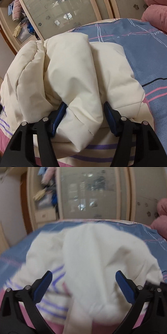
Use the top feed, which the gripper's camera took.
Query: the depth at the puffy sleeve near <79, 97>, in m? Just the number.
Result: 0.090
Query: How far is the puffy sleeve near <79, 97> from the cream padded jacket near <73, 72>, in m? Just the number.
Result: 0.031
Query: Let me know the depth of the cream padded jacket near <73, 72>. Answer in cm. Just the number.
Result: 9.4
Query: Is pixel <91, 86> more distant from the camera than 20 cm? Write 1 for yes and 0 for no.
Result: 0
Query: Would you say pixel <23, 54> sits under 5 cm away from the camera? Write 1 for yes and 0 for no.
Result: 0
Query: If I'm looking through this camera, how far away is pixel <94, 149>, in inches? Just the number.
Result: 3.4
